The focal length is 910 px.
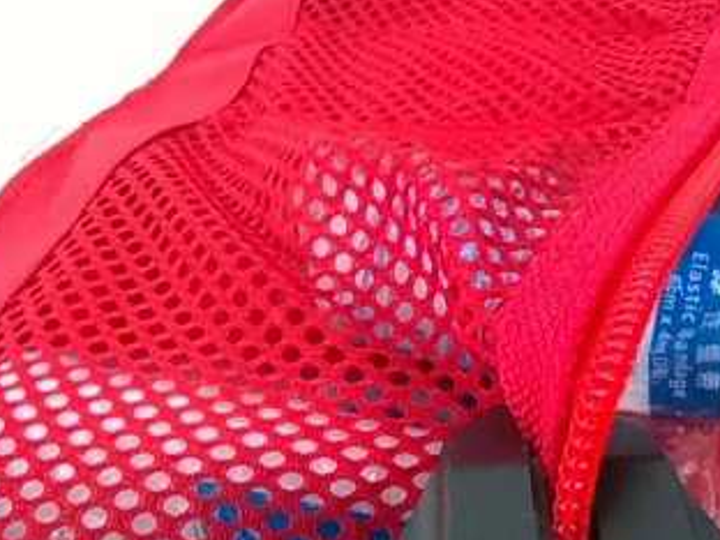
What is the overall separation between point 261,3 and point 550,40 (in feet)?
0.238

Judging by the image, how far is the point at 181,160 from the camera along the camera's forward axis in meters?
0.158

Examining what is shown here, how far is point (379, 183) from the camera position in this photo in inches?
5.09

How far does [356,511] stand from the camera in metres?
0.100

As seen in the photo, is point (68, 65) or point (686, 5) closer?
point (686, 5)

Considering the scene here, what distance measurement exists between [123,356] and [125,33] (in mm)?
144

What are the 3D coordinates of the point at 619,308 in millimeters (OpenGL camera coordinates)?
(23, -3, -78)

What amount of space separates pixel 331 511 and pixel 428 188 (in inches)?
1.87

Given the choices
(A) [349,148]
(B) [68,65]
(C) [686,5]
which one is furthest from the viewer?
(B) [68,65]

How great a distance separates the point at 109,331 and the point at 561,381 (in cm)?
7.3

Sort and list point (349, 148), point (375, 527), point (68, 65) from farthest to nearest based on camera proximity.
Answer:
point (68, 65), point (349, 148), point (375, 527)

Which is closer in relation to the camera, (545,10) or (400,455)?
(400,455)

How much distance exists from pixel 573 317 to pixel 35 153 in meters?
0.156

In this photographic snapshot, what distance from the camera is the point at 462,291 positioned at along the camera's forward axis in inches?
4.49

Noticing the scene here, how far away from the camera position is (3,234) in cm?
17.5

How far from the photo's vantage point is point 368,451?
105mm

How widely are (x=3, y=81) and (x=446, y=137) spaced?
5.22 inches

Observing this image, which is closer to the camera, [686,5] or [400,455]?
[400,455]

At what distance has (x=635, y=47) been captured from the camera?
16.5cm

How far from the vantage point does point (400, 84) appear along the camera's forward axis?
0.563 feet

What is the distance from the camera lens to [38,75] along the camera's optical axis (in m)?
0.235

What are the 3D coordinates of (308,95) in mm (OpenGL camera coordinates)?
(-9, 32, -173)

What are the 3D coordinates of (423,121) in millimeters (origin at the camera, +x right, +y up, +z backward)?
(11, 25, -160)
